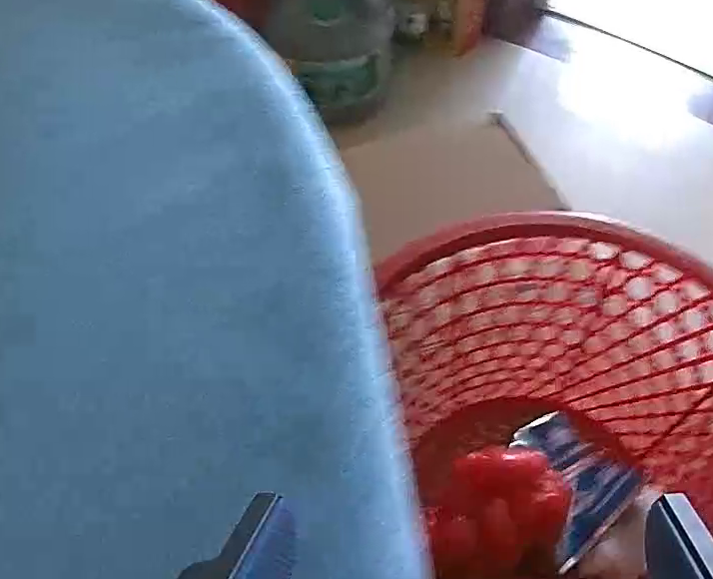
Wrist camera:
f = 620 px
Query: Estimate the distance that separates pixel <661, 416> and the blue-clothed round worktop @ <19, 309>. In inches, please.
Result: 12.7 in
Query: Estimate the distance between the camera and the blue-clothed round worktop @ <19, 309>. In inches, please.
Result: 8.3 in
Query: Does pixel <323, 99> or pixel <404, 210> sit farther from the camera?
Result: pixel <323, 99>
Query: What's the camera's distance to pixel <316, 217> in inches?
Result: 9.0 in
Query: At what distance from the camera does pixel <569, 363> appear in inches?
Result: 13.2 in
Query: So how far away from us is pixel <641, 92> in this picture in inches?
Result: 49.7 in
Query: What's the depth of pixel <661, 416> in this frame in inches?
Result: 12.1 in
